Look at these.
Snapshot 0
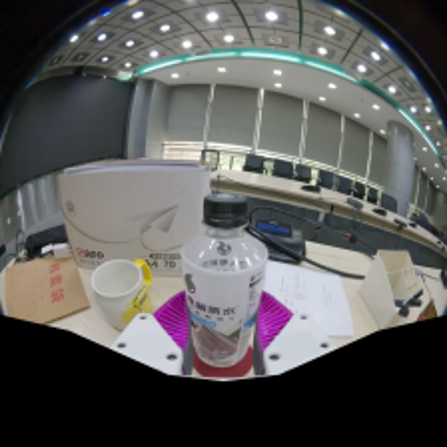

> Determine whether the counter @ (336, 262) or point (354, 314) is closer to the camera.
Point (354, 314)
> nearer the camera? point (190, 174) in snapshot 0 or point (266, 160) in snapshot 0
Point (190, 174) in snapshot 0
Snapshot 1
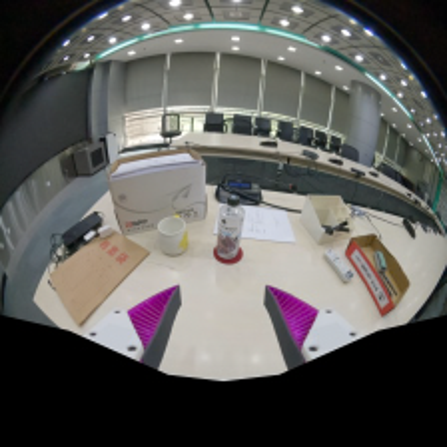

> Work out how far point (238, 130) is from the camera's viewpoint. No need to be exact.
14 ft
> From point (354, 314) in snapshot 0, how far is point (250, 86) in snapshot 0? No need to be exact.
18 ft
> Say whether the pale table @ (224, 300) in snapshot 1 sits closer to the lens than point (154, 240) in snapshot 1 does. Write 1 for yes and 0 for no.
1
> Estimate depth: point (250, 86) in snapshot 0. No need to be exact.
12 ft
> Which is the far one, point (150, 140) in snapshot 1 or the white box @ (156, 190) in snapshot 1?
Point (150, 140) in snapshot 1
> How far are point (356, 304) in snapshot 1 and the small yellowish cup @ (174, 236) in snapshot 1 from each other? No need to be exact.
2 ft
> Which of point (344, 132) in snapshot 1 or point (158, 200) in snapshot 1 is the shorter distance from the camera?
Point (158, 200) in snapshot 1
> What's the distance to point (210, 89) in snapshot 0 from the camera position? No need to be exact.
13 ft
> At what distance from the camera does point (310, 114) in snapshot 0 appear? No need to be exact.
13 ft
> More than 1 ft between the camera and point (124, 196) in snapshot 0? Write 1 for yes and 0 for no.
0
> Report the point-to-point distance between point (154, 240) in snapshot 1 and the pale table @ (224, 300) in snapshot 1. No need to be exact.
1 ft
